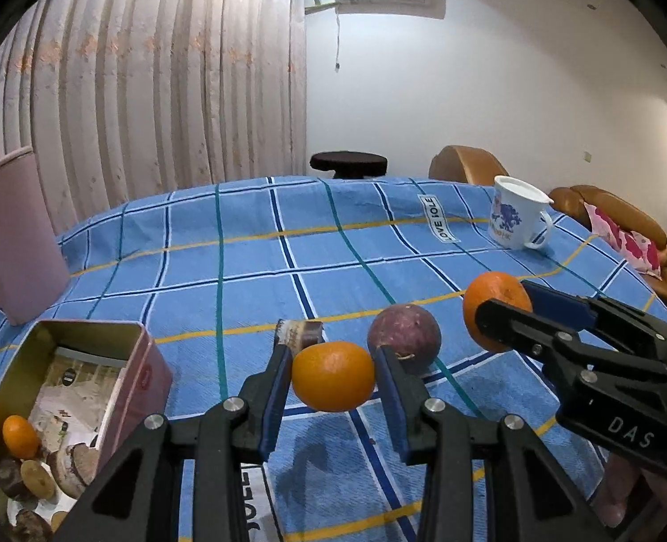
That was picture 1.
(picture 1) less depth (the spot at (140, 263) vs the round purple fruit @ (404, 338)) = round purple fruit @ (404, 338)
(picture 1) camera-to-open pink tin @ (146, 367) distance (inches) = 5.2
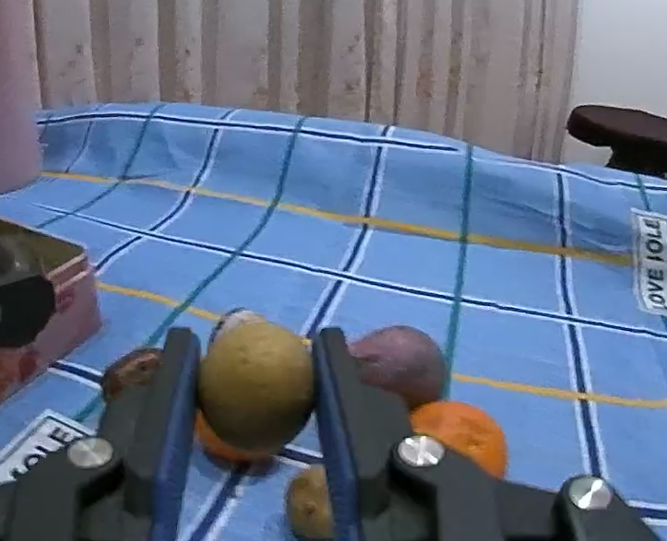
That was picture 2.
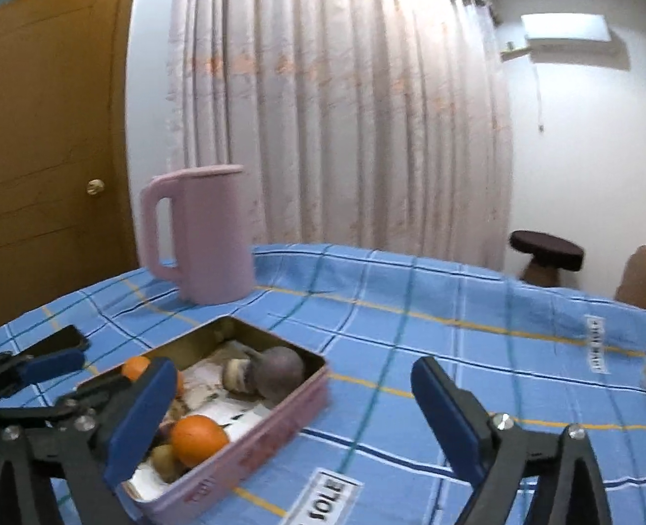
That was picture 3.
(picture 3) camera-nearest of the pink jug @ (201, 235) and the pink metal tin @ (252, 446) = pink metal tin
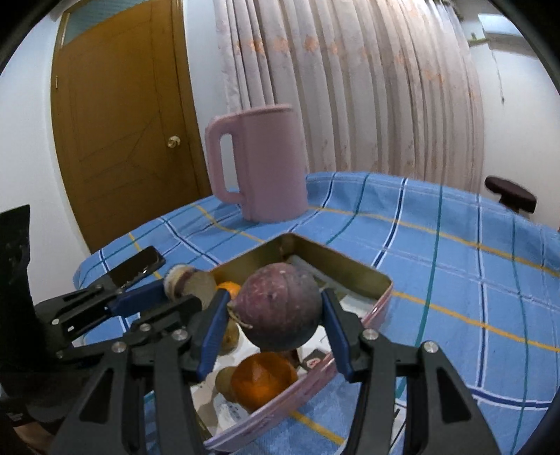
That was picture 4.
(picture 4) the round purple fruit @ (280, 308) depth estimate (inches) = 3.7
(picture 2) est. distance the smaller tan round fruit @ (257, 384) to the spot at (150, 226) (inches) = 13.6
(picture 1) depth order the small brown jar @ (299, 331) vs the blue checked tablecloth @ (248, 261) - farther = blue checked tablecloth
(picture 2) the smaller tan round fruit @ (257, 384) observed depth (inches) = 4.2
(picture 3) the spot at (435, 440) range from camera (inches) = 8.3
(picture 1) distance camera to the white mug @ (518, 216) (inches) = 13.1
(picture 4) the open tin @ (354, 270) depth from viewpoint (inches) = 7.9
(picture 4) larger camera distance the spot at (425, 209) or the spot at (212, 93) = spot at (212, 93)
